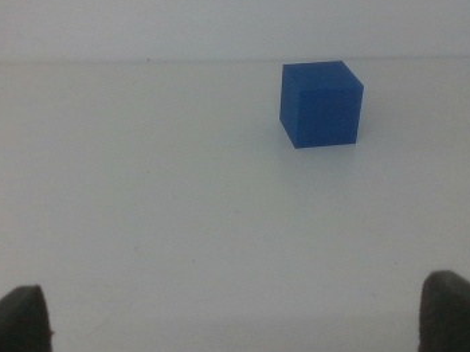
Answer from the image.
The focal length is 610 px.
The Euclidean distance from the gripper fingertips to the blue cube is 14.1in.
